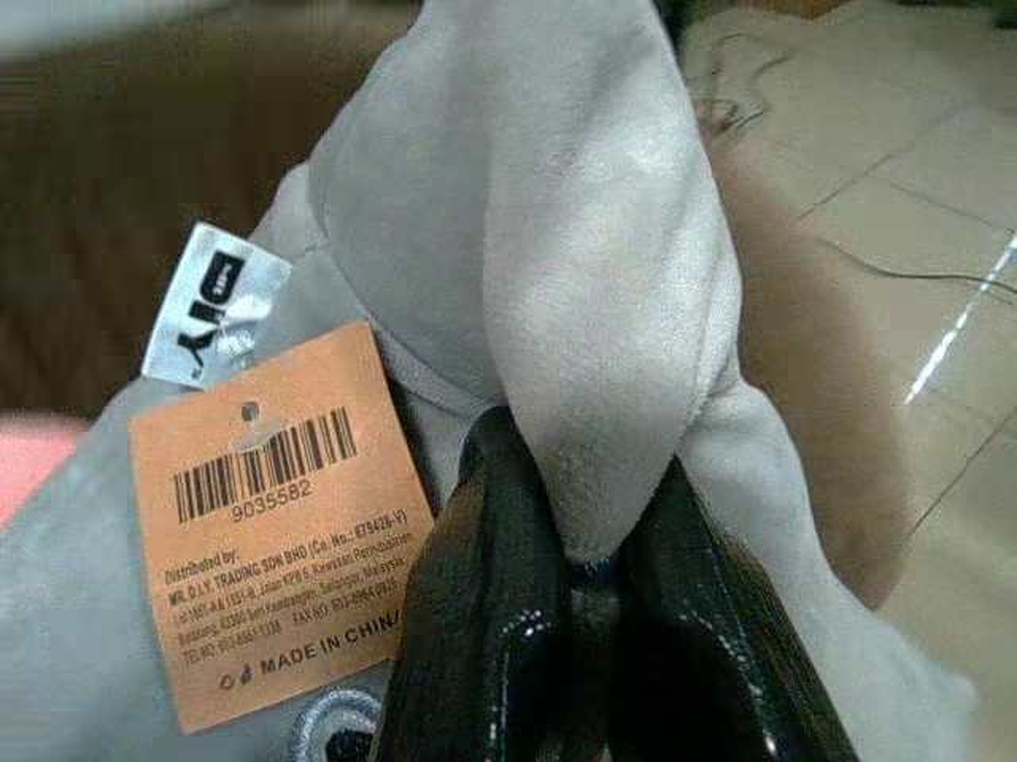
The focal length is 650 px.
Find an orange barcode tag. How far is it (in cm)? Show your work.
Location: (270, 523)
Edges: (227, 383), (327, 685)
Apparent size = sqrt((327 - 227)^2 + (685 - 383)^2) = 318 px
Real size: about 5.6 cm
Distance from the camera = focal length * real size / apparent size = 650 * 5.6 / 318 = 11.4 cm
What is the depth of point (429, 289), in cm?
10.6
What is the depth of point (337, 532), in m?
0.10
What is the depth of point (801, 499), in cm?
11.7
